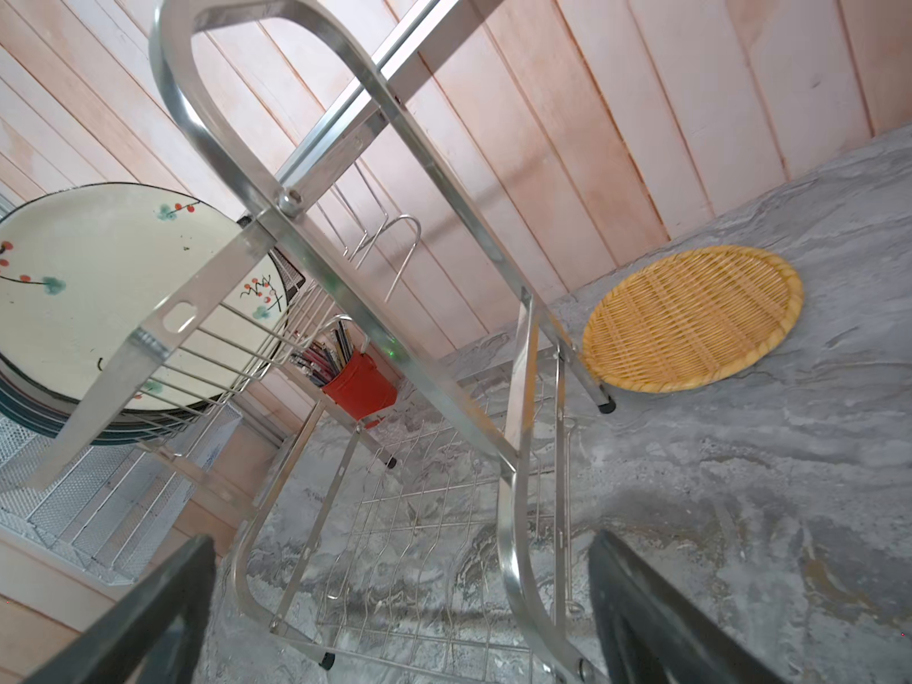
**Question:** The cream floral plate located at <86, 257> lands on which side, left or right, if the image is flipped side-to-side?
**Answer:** right

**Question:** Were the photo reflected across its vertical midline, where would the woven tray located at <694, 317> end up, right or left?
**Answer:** left

